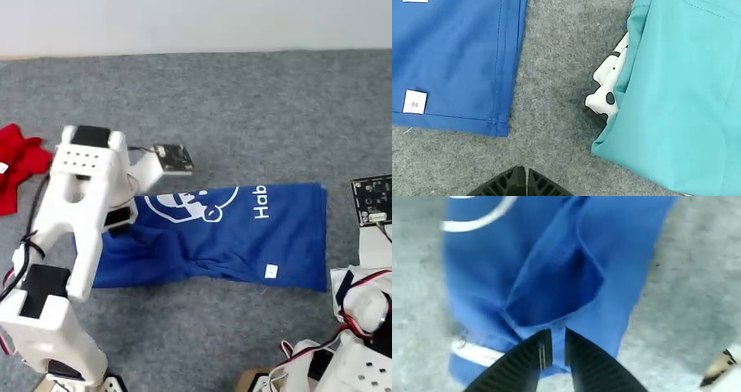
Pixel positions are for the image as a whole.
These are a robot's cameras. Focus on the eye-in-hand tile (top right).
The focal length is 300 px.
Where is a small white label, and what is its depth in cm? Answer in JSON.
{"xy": [415, 101], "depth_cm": 23.3}
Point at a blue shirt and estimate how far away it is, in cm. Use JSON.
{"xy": [426, 40], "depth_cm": 23.3}
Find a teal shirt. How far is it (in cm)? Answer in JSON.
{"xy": [686, 87], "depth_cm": 23.3}
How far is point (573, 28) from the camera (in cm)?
27.1
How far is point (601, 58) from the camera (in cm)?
27.7
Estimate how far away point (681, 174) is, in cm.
23.7
